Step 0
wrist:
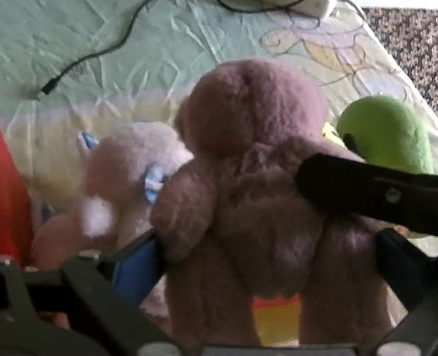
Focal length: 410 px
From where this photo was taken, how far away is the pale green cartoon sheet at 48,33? Roughly 16.6 inches
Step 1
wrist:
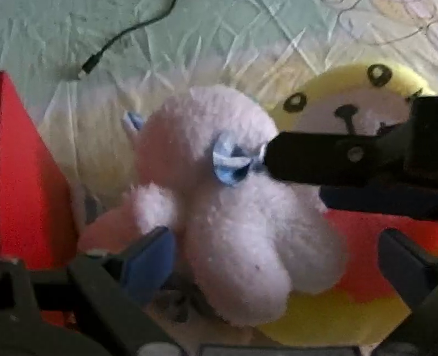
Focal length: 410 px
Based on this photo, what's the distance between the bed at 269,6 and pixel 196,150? Roughly 10.5 inches
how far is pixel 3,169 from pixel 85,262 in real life Roughly 2.7 inches
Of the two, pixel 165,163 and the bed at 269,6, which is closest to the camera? Pixel 165,163
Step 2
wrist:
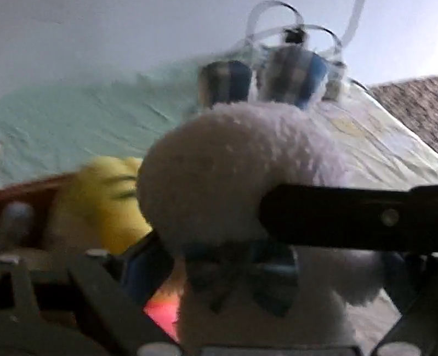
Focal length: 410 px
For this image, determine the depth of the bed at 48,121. Roughly 24.0 inches
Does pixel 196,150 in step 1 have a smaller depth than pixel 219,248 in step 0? No
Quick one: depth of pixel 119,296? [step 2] Roughly 3.3 inches
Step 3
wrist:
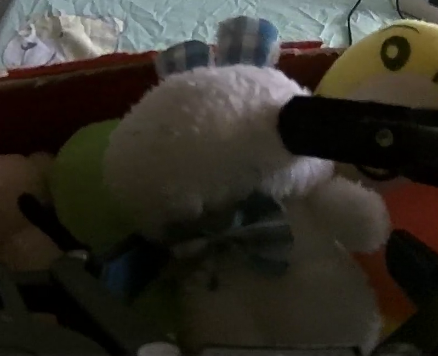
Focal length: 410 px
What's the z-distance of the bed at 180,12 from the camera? Roughly 19.3 inches
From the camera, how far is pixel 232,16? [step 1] Roughly 14.6 inches
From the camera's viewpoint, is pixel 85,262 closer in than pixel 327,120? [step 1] Yes
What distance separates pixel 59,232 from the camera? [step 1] Roughly 7.9 inches
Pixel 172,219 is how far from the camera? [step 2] Roughly 4.6 inches
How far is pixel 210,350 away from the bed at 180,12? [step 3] Roughly 19.3 inches
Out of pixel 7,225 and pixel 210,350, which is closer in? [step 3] Pixel 210,350
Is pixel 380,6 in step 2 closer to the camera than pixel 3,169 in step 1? No
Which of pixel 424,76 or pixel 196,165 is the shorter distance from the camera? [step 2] Pixel 196,165
